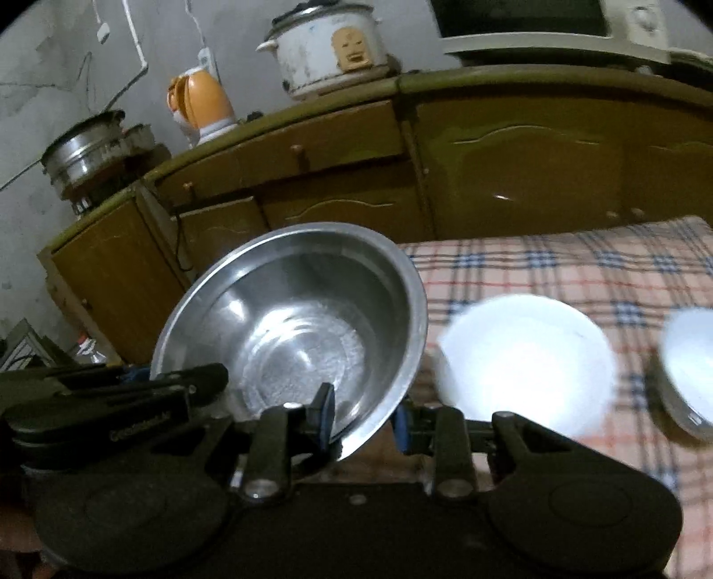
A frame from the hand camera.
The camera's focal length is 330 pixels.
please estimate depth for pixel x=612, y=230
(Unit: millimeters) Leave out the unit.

411

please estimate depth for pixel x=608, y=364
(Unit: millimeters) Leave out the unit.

199

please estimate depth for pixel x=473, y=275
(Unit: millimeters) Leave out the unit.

393

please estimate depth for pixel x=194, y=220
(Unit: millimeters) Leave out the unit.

809

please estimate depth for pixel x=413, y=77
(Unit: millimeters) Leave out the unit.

426

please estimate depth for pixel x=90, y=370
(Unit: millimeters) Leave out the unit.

145

